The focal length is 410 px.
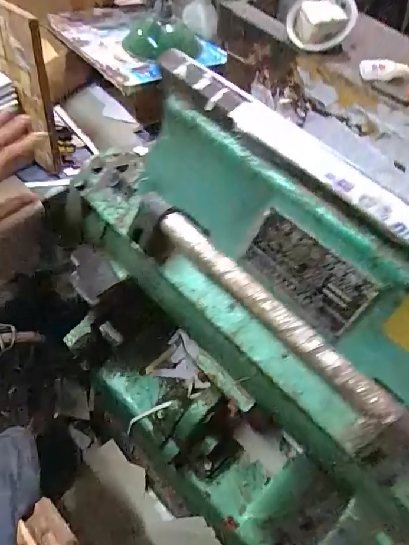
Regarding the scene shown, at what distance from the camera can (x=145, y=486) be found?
1.069 metres

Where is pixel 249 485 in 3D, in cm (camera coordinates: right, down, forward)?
(9.3, 43.7, 83.5)

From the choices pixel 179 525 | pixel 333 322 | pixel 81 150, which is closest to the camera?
pixel 333 322

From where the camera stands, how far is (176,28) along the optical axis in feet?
3.164

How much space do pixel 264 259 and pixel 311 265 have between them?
0.221 ft

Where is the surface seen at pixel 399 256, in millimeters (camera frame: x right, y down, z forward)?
(222, -19, 466)

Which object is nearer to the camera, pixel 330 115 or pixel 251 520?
pixel 330 115

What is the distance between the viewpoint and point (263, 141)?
52.7 cm

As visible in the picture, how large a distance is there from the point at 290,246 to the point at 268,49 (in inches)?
13.10

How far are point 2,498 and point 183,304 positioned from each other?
378 mm

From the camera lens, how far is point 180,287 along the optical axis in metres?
0.570

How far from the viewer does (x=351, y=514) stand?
1.801 feet

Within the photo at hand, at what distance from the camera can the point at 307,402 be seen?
0.498 meters

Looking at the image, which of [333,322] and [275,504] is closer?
[333,322]

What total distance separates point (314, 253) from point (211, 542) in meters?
0.822

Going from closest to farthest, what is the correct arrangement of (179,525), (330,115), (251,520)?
(330,115), (251,520), (179,525)

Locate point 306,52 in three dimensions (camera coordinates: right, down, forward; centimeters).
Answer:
(15.1, -32.9, 60.5)

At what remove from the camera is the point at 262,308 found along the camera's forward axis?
461 millimetres

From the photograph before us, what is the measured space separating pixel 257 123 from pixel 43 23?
705mm

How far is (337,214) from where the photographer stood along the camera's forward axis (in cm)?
50.1

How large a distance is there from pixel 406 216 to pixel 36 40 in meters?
0.646

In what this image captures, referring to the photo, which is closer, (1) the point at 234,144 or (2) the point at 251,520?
(1) the point at 234,144

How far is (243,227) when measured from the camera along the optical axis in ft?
2.135
